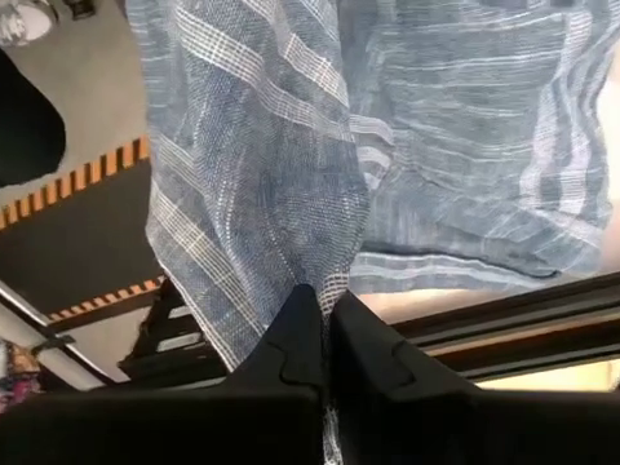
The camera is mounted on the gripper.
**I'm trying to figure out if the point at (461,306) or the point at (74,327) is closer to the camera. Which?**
The point at (461,306).

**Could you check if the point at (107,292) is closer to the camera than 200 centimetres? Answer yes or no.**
Yes.

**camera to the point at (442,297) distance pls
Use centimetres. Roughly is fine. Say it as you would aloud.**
Thirty-one centimetres.

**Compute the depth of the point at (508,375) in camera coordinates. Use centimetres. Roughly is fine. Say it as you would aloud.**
Thirty-two centimetres.

